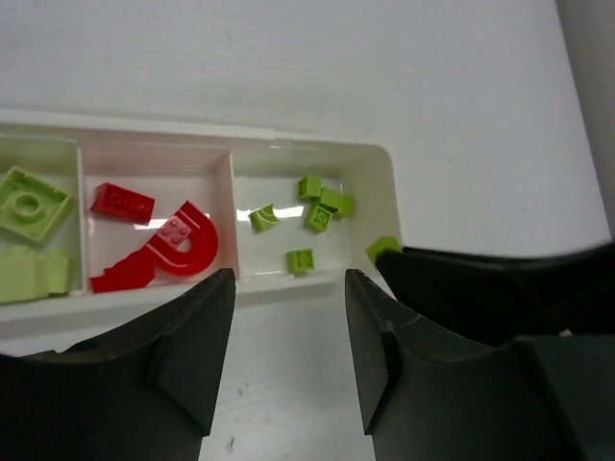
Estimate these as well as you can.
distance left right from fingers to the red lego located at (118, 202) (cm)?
11.1 cm to the left, roughly.
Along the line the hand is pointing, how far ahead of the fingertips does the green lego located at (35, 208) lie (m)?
Something like 0.062 m.
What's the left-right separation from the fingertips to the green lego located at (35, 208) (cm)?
I'd say 14.8 cm to the left.
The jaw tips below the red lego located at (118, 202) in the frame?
Yes.
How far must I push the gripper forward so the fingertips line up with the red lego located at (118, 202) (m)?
Close to 0.079 m.
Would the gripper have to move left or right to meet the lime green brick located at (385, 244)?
Right, judging by the image.
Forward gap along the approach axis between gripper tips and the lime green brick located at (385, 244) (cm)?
5.9 cm from the fingertips.
